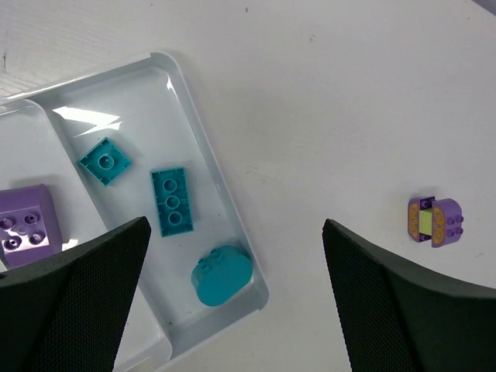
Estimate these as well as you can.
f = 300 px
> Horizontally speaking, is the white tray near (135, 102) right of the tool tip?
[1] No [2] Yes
[1] No
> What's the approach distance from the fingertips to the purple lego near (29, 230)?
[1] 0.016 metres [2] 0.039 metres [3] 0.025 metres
[2] 0.039 metres
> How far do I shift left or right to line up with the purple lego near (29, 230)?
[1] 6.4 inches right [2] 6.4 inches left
[2] 6.4 inches left
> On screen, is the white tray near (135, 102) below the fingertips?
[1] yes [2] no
[2] no
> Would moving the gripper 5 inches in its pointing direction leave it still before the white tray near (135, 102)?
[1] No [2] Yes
[2] Yes
